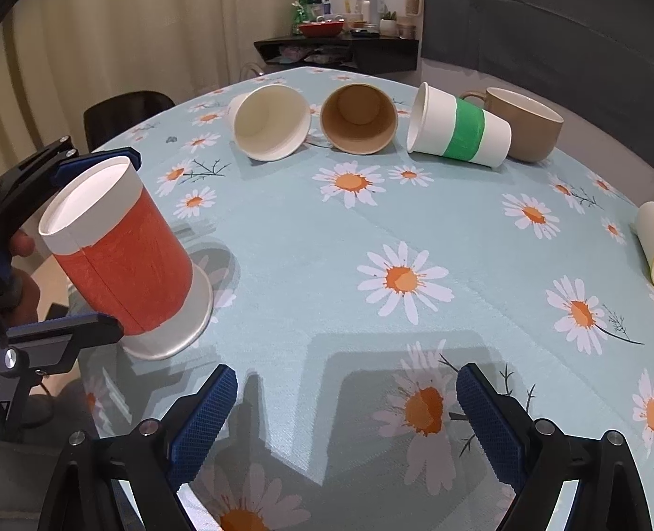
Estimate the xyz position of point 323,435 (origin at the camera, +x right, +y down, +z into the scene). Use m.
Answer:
(-0.002, 0.073, 0.109)

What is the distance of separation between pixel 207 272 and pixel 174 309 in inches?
1.94

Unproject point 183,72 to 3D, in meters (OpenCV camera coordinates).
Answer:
(-0.644, -0.869, 0.960)

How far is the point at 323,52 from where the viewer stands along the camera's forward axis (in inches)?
35.01

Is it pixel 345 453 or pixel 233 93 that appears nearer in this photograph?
pixel 345 453

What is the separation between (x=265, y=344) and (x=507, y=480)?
122 millimetres

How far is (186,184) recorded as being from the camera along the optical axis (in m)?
0.249

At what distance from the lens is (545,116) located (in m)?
0.243

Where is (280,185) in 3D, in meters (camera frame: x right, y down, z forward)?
(-0.038, -0.066, 0.232)

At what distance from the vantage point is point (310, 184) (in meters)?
0.230

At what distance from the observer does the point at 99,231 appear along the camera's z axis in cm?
8.5

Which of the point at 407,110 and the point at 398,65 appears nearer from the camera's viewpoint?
the point at 407,110

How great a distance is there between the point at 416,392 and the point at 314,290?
0.253ft

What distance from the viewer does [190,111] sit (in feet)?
1.411

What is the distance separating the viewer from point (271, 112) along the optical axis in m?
0.241

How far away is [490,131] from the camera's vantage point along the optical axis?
21.1 centimetres

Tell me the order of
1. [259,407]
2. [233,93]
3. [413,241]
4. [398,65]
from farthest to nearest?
[398,65] → [233,93] → [413,241] → [259,407]

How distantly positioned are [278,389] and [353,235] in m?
0.107

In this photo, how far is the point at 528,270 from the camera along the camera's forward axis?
16.3cm

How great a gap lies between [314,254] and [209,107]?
421 mm

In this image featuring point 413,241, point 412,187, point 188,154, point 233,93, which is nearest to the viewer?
point 413,241

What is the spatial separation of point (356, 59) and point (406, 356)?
0.941 meters

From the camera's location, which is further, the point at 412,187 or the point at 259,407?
the point at 412,187
